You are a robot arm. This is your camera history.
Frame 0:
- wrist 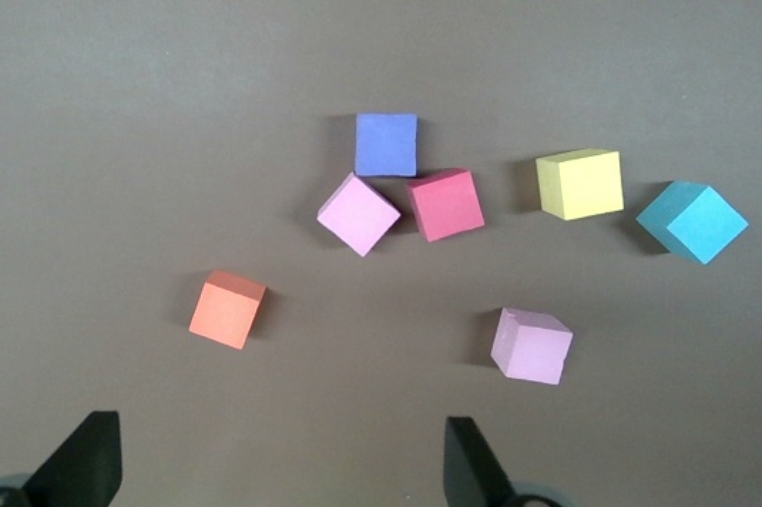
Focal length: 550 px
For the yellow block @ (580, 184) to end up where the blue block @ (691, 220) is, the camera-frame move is 116 mm to the right, 36 mm down and 3 mm forward.
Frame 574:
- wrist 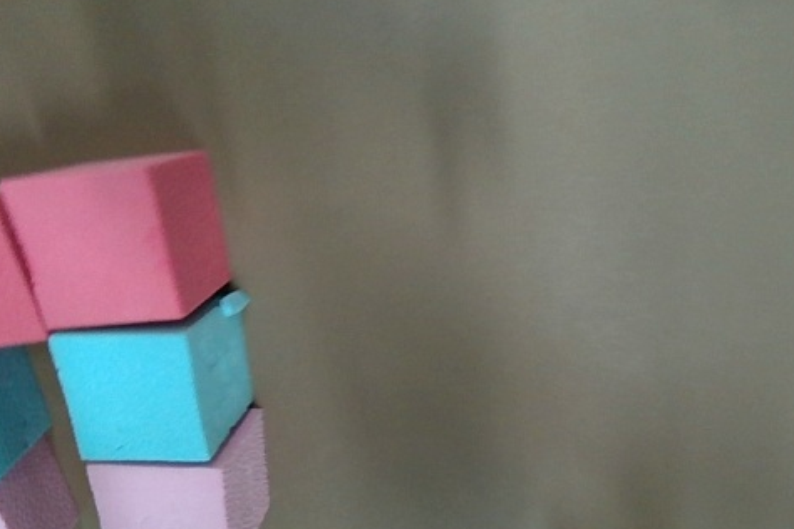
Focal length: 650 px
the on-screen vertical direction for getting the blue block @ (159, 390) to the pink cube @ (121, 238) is up
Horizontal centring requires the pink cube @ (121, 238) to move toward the right.
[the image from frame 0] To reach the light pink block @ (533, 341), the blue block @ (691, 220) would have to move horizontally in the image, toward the left.
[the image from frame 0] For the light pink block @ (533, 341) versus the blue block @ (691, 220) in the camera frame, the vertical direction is down.
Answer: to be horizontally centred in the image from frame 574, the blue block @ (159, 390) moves right.
